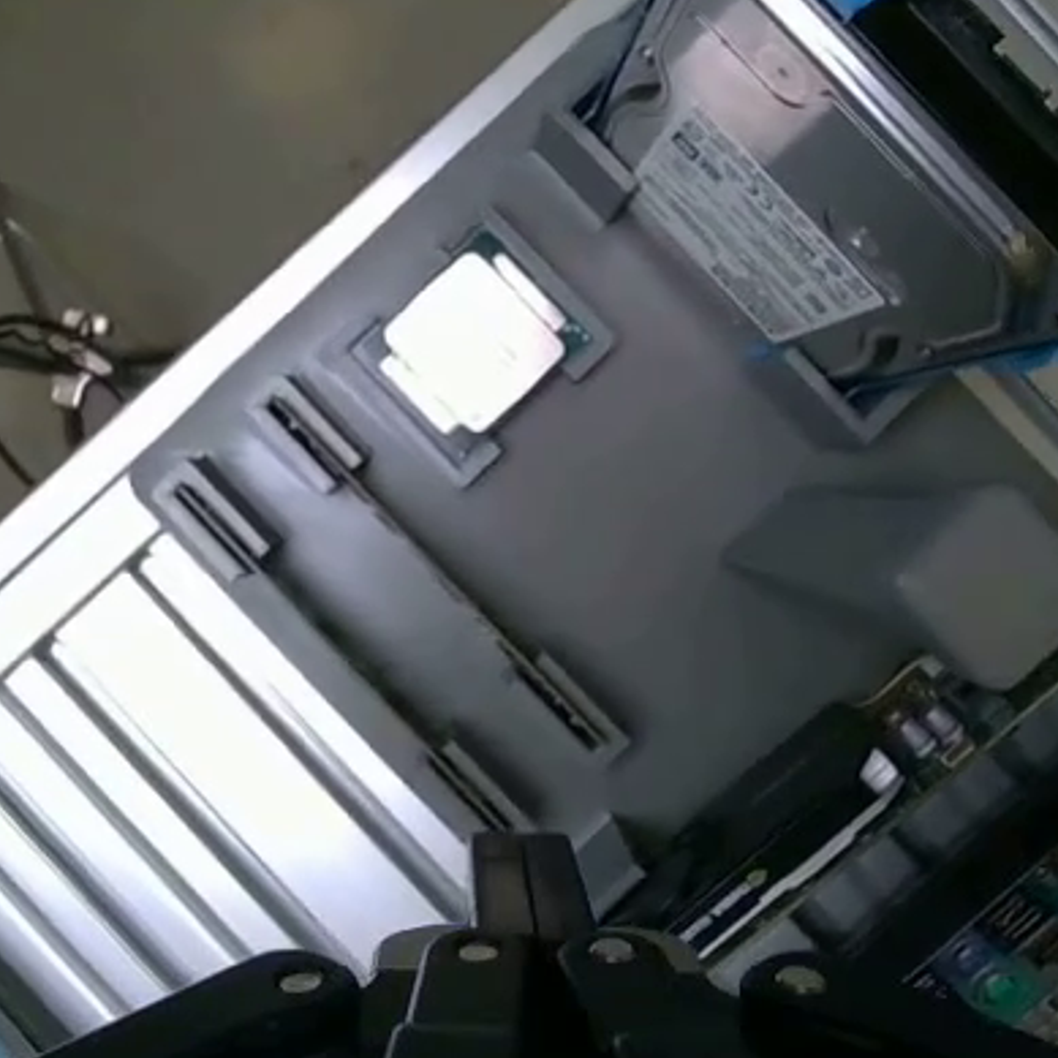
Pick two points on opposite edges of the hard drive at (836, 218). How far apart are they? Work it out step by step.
Actual span ≈ 9.8 cm
Edges: (645, 23), (975, 359)
Apparent span = √((975 - 645)² + (359 - 23)²) = 471 px
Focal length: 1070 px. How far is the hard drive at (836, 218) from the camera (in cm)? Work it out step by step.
Distance from the camera = focal length · actual span / apparent span = 1070 · 9.8 / 471 = 22.3 cm
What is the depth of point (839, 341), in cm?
26.2
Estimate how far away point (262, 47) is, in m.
1.191
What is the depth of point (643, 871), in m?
0.287
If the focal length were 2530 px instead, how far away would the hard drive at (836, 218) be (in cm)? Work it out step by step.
Distance from the camera = focal length · actual span / apparent span = 2530 · 9.8 / 471 = 52.6 cm
